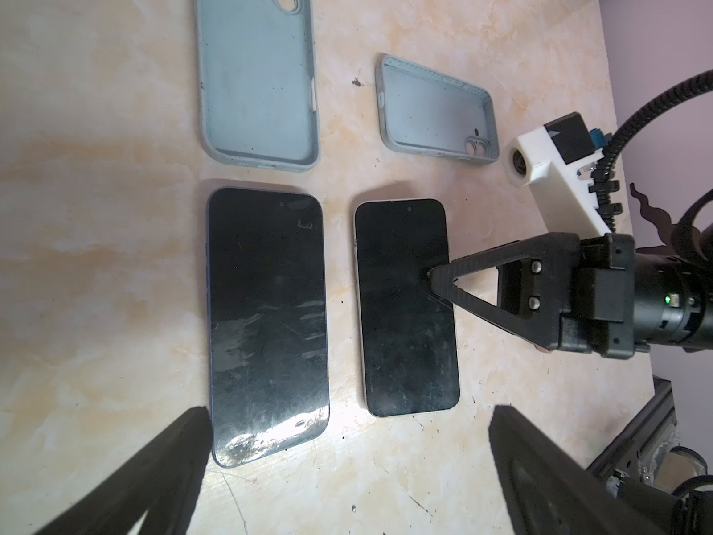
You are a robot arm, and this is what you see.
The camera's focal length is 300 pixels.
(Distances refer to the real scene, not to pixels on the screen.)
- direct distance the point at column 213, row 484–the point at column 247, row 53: 0.24 meters.
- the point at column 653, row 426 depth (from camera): 0.51 meters.
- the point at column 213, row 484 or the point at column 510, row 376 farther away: The point at column 510, row 376.
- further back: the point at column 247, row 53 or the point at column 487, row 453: The point at column 487, row 453.
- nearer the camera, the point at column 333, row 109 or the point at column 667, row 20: The point at column 333, row 109.
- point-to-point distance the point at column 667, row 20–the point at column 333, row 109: 0.71 meters.
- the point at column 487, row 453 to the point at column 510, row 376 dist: 0.07 meters.
